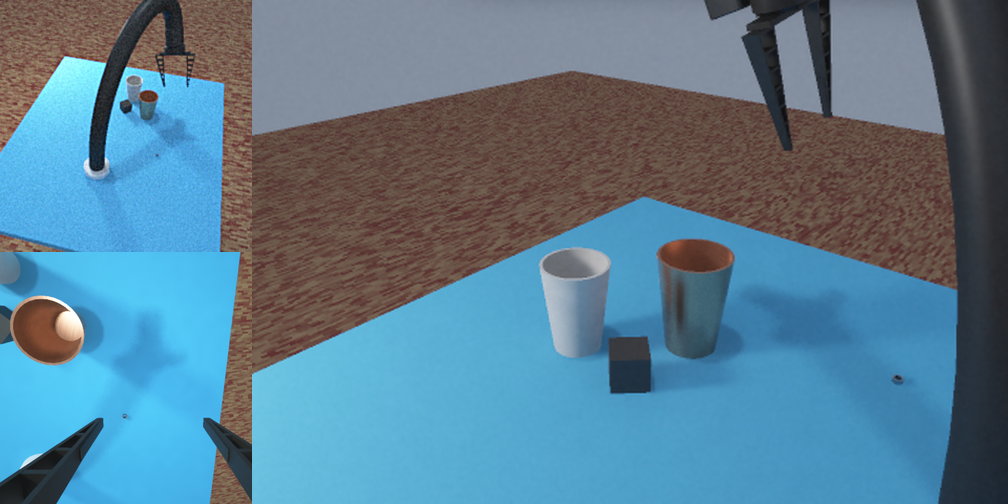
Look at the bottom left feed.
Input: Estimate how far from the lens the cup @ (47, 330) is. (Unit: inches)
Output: 11.0 inches
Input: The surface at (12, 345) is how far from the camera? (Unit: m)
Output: 0.313 meters
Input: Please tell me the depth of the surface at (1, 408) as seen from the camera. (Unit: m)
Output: 0.352 meters
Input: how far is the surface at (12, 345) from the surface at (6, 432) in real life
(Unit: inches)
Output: 7.1 inches
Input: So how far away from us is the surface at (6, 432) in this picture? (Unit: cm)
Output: 37.0 centimeters
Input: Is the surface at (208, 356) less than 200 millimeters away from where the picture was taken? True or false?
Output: false
